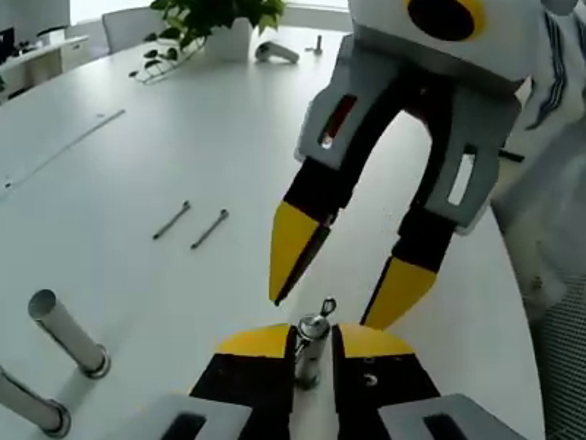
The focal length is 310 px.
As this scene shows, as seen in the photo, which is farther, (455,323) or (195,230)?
(195,230)

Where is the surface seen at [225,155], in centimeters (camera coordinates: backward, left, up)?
(-36.0, 8.1, 7.6)

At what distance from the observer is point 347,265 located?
0.239m

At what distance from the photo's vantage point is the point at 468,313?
0.659ft

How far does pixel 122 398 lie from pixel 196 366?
54mm

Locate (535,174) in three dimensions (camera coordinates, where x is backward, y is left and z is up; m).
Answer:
(-0.261, -0.266, 0.043)

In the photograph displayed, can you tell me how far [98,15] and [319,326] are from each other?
4.234 meters

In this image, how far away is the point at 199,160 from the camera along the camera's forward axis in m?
0.349

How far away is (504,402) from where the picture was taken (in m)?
0.142

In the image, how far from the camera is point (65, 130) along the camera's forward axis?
1.340 ft

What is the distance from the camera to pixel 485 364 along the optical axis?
166 millimetres

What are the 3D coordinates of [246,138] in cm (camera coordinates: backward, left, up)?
(-40.0, 6.3, 10.8)

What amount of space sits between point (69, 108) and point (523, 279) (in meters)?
0.807

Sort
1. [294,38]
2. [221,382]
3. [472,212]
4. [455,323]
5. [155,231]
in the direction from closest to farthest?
[221,382] → [472,212] → [455,323] → [155,231] → [294,38]

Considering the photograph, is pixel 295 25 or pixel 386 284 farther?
pixel 295 25

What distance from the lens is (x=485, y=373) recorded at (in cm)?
16.1

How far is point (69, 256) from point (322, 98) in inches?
9.62

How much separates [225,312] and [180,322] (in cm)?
3.2

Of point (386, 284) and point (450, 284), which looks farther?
point (450, 284)

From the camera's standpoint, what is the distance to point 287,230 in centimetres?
14.0

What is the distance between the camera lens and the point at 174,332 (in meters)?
0.184

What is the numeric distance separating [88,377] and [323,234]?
17.4 centimetres

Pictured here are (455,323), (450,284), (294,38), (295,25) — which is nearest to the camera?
(455,323)
